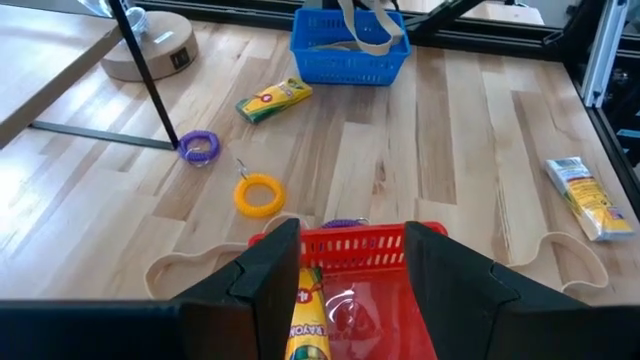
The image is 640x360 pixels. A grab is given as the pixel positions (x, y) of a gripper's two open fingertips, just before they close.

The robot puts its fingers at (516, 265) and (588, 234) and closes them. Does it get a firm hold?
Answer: No

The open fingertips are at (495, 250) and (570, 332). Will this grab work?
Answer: No

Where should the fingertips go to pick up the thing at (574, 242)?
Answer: [[530, 229], [607, 304]]

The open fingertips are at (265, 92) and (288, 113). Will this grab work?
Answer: Yes

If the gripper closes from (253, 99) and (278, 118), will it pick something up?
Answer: Yes

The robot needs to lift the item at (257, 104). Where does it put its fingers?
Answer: [[240, 96], [275, 128]]

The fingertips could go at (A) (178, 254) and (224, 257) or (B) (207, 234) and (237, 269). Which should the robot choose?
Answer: B

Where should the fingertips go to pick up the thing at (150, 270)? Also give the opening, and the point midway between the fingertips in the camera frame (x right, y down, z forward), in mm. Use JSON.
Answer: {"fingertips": [[194, 241], [195, 273]], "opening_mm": 32, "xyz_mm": [-115, 67, 292]}

